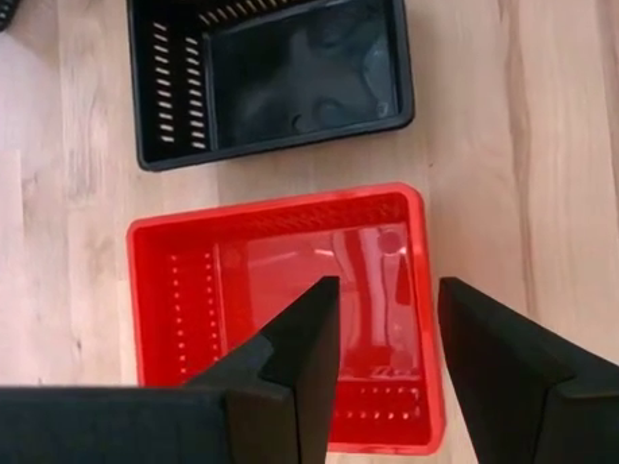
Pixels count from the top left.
To bring the jaws onto the black basket at (270,57) vertically in the wrist view, the gripper should travel 6.1 cm up.
The red basket at (228,262) is positioned to the gripper's left.
The TCP must translate sideways to align with the black basket at (270,57), by 6.2 cm left.
